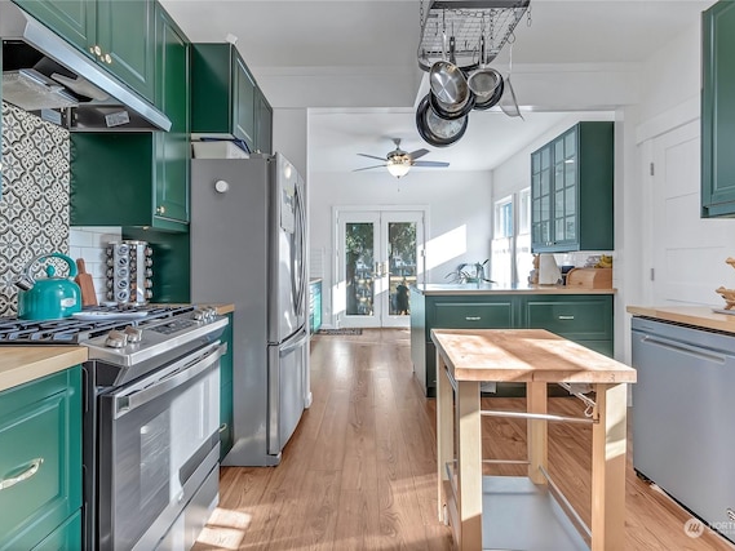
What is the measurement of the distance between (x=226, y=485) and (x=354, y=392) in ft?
5.80

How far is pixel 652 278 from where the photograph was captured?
3421mm

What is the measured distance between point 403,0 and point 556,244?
2.56m

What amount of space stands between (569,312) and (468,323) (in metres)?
0.83

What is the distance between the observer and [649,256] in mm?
3468

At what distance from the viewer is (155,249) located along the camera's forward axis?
8.44ft

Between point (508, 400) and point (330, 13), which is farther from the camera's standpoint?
point (508, 400)

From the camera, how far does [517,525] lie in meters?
1.75

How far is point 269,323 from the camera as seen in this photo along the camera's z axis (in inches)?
99.8

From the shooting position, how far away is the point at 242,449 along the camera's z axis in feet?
8.31

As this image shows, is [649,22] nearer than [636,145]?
Yes

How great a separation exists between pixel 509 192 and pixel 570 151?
2927 millimetres

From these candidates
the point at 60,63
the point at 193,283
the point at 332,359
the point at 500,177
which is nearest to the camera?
the point at 60,63

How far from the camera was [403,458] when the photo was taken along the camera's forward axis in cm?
262

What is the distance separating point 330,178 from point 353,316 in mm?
2379

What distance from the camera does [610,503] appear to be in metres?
1.37

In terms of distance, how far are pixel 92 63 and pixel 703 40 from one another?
2681mm

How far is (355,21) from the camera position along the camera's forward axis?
2.89 metres

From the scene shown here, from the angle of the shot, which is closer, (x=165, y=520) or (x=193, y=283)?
(x=165, y=520)

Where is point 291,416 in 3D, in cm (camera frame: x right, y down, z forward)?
(-46, 85, 280)

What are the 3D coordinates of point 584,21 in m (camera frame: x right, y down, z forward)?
(1.37, -1.60, 2.93)

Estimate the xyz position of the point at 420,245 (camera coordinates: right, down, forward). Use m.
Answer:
(0.89, -0.50, 7.84)

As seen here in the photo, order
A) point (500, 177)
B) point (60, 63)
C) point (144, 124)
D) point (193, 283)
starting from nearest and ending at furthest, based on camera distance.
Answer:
point (60, 63) < point (144, 124) < point (193, 283) < point (500, 177)
